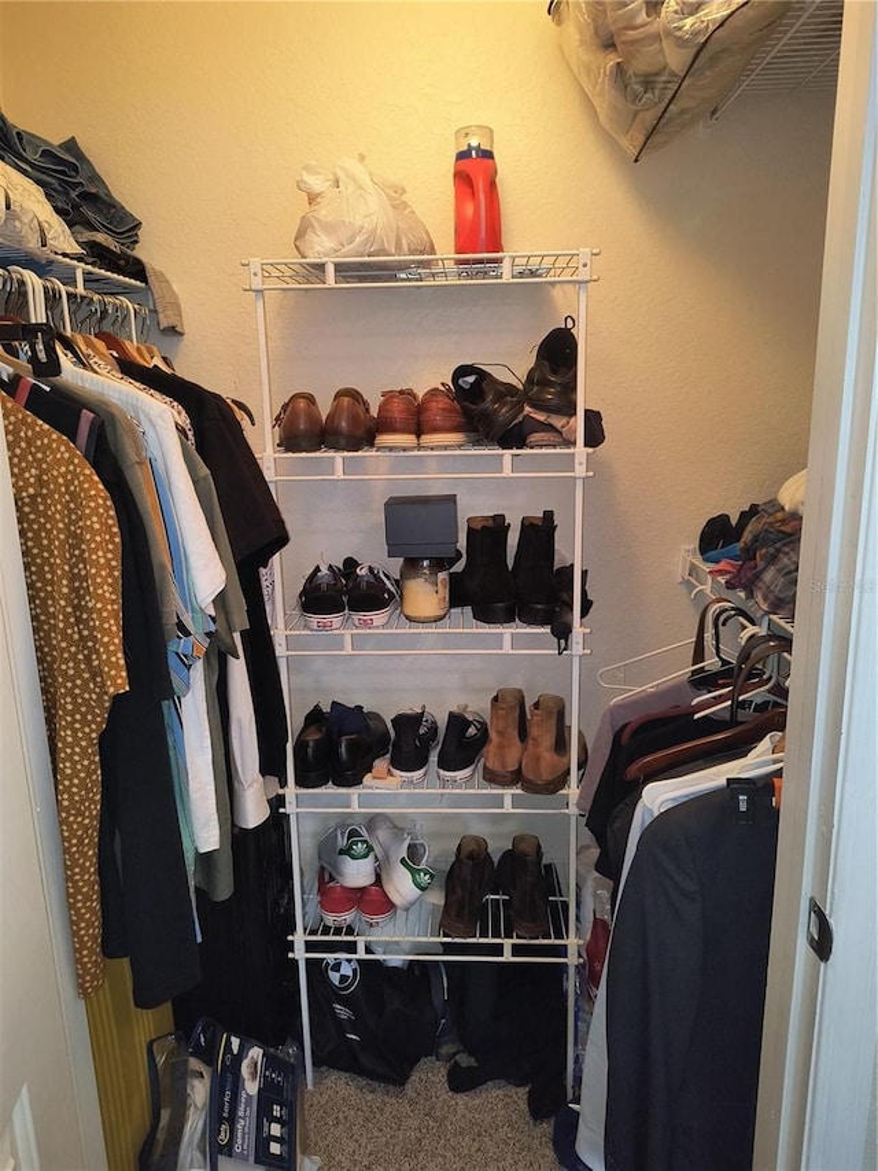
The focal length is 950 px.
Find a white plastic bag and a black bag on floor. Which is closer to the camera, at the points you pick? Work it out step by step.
White plastic bag: pixel (357, 214), depth ~ 158.8 cm
Black bag on floor: pixel (371, 1016), depth ~ 187.7 cm
Compare the depths: 158.8 < 187.7
Answer: white plastic bag
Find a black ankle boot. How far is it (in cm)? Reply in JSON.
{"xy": [535, 570], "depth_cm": 174.7}
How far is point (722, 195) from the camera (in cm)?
180.1
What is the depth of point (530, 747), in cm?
177.9
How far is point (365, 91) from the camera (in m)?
1.790
